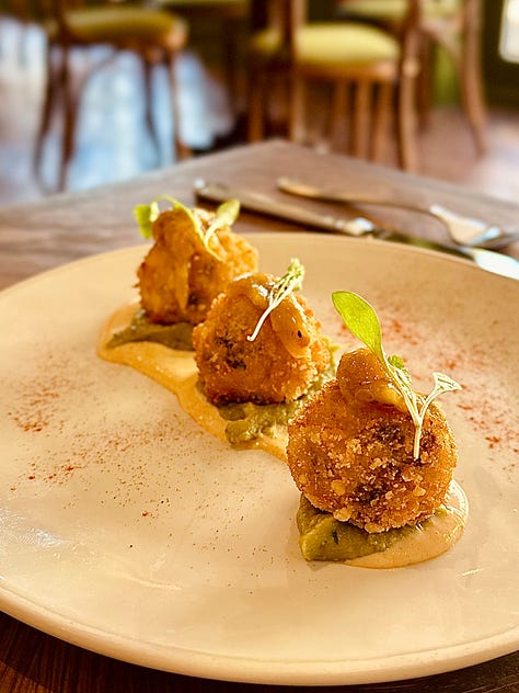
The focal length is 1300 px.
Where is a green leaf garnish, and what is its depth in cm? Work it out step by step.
Position in the image: (391, 364)
Opposite edges: (338, 292), (426, 410)
Size in the image = sqrt((426 - 338)**2 + (410 - 292)**2) = 147 px
Actual size ~ 4.3 cm
Distance from the camera = focal length * actual size / size in the image = 1300 * 4.3 / 147 = 38.0 cm
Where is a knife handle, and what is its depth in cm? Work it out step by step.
Position in the image: (279, 209)
Opposite edges: (194, 188), (369, 231)
Size in the image = sqrt((369 - 194)**2 + (231 - 188)**2) = 180 px
Actual size ~ 8.1 cm
Distance from the camera = focal length * actual size / size in the image = 1300 * 8.1 / 180 = 58.5 cm
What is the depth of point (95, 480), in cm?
41.3
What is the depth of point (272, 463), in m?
0.42
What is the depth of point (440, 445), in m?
0.38
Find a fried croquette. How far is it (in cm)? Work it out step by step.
Position in the image: (370, 450)
Opposite edges: (318, 395), (429, 515)
Size in the image = sqrt((429 - 318)**2 + (515 - 395)**2) = 163 px
Actual size ~ 4.8 cm
Distance from the camera = focal length * actual size / size in the image = 1300 * 4.8 / 163 = 38.3 cm
